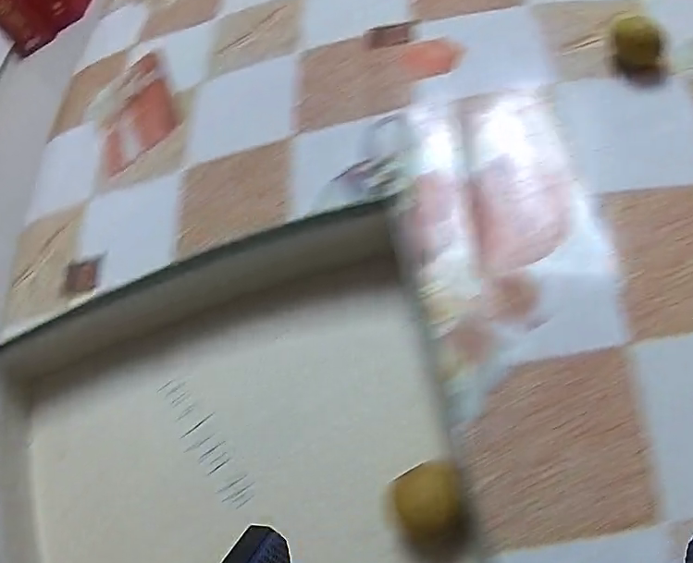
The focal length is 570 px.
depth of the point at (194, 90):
32 centimetres
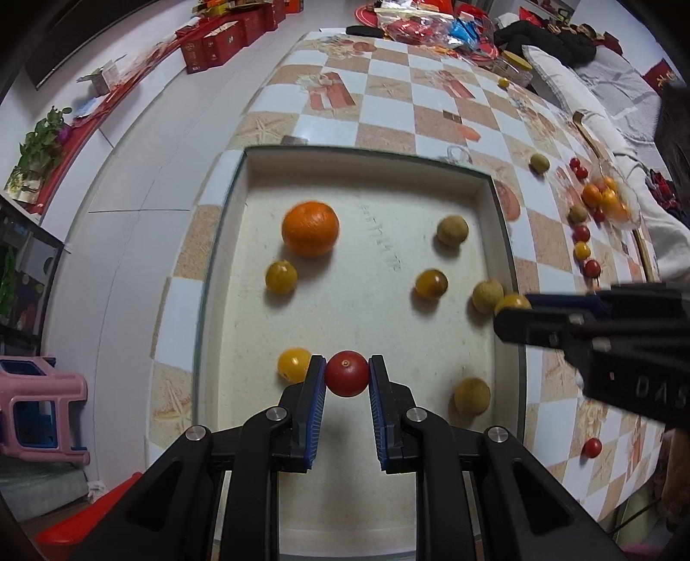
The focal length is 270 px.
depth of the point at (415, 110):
26 centimetres
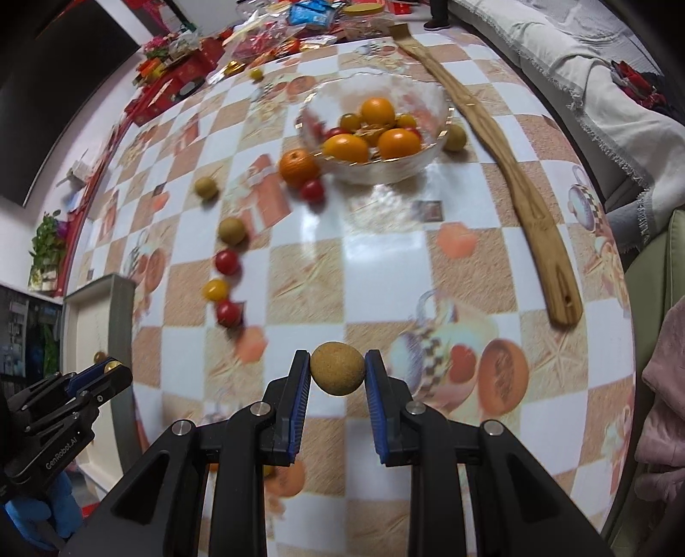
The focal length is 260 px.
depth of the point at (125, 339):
23 centimetres
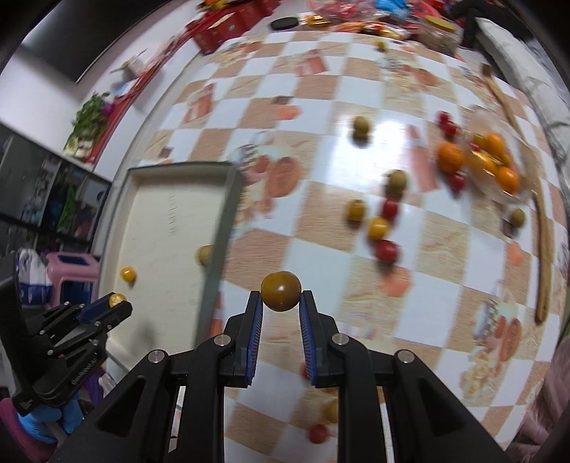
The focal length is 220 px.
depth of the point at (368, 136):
22 centimetres
